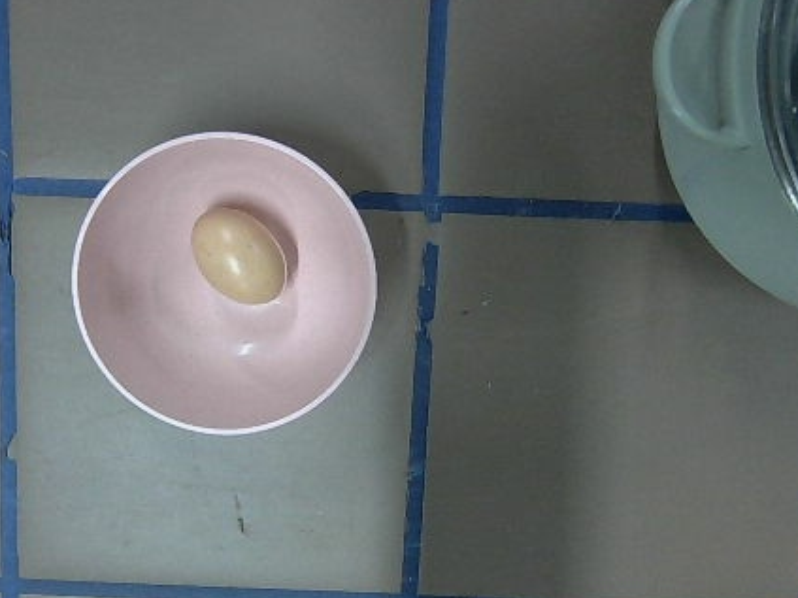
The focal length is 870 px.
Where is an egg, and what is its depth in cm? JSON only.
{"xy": [240, 259], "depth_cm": 45.4}
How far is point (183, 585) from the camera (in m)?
0.526
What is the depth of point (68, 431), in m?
0.512
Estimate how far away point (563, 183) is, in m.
0.488
